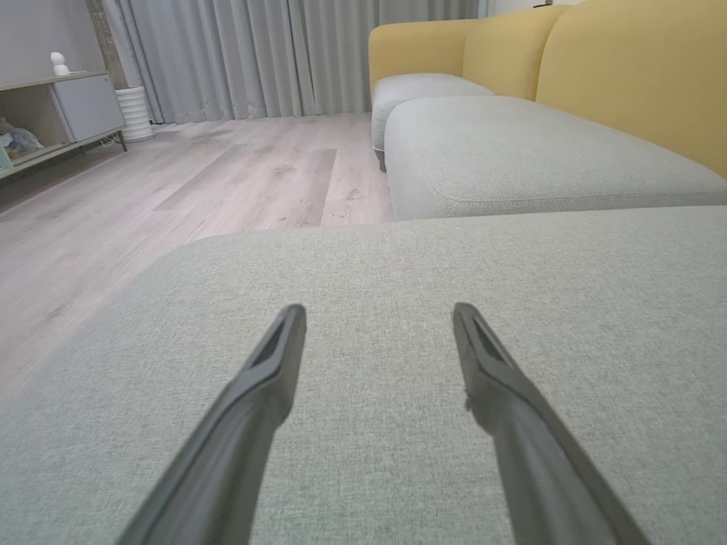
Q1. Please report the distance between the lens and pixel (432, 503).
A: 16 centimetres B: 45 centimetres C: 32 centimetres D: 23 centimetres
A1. A

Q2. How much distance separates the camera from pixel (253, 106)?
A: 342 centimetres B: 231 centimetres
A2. A

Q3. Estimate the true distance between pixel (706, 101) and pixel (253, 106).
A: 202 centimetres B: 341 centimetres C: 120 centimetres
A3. B

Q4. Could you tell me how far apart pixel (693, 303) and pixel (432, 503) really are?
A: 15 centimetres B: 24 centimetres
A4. B

